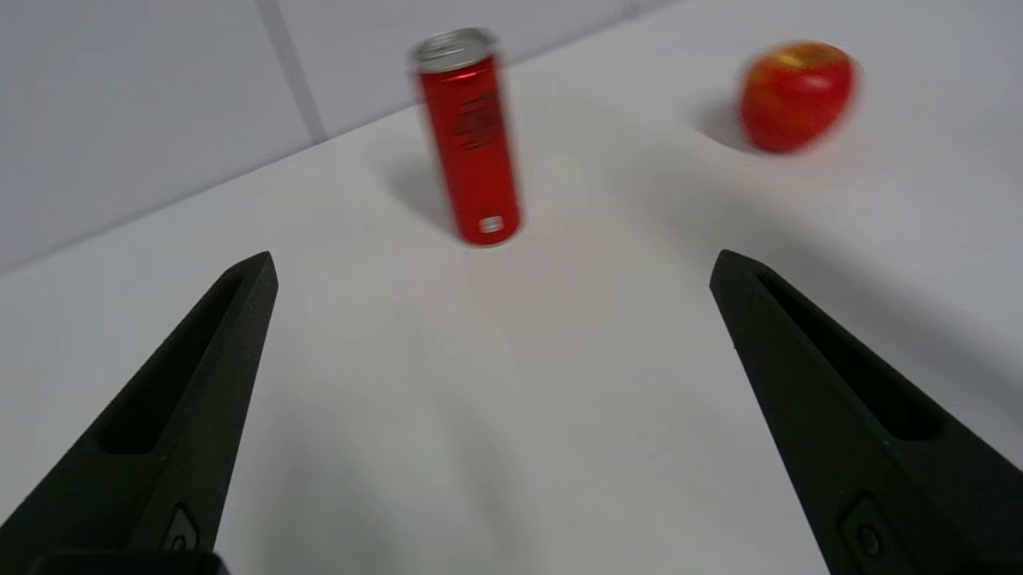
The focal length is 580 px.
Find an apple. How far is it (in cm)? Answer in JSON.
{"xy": [802, 76], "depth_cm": 40.9}
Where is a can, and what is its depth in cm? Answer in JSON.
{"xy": [455, 65], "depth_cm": 34.0}
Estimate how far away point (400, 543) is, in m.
0.299
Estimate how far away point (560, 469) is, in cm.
31.0
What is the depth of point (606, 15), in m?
0.662
